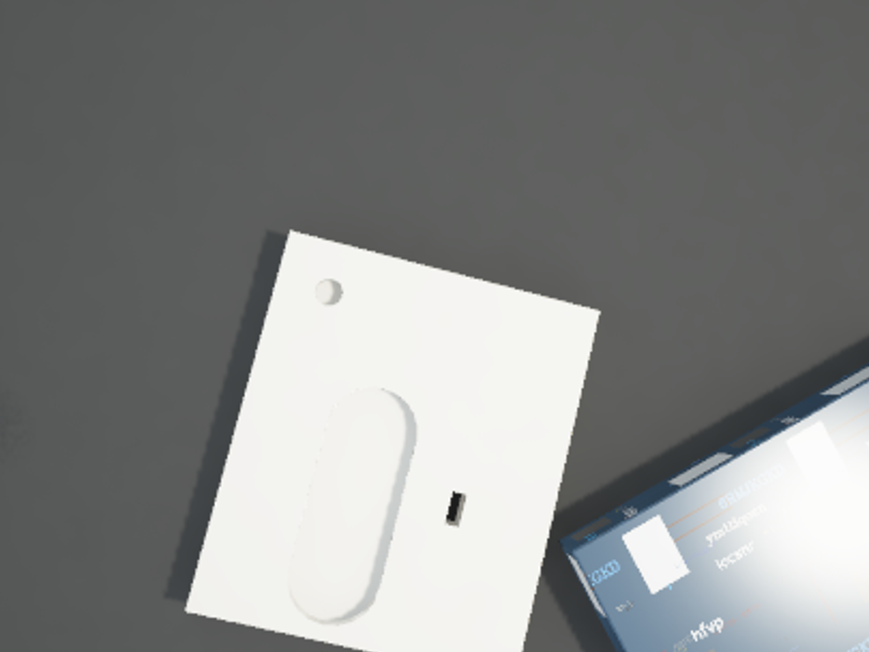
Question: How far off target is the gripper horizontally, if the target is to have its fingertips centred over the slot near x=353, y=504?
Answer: Around 0.021m.

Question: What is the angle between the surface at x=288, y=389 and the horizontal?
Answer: Around 0 degrees.

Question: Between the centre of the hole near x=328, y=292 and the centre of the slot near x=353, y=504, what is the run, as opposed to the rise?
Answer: Around 0.081m.

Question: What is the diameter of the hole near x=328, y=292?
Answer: Around 0.011m.

